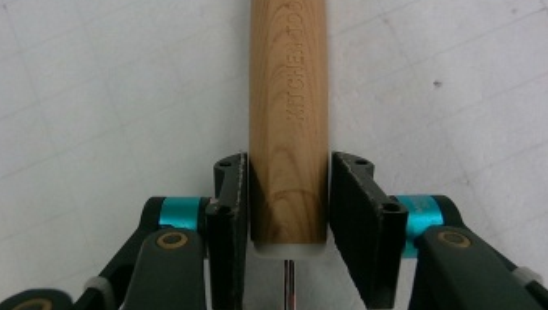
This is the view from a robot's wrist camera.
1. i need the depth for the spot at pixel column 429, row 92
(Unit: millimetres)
113 mm.
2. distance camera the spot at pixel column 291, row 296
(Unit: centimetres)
9.2 cm from the camera.
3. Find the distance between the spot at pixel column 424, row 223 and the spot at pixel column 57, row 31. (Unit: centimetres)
Approximately 12.5 cm.
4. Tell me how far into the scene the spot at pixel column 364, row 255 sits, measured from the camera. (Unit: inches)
2.7 in or so.
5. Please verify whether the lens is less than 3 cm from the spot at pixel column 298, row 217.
no
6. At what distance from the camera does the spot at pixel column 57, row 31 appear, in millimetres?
Its depth is about 116 mm.
